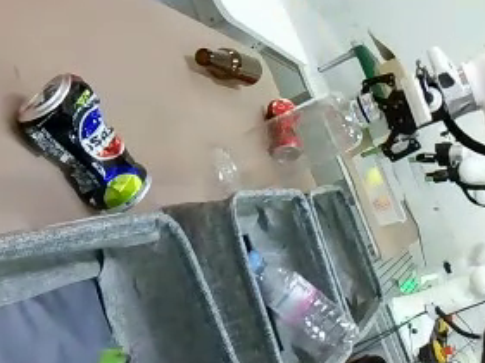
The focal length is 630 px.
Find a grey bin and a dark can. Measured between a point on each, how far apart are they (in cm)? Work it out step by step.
Grey bin: pixel (163, 313), depth ≈ 52.9 cm
Dark can: pixel (62, 127), depth ≈ 51.3 cm
Gap across the image ≈ 17.9 cm
Depth gap = 52.9 − 51.3 = 1.6 cm
Total distance = √(gap across the image² + depth gap²) = √(17.9² + 1.6²) = 18.0 cm
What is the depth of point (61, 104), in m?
0.50
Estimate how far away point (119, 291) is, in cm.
52.3
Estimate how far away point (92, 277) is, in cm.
50.7
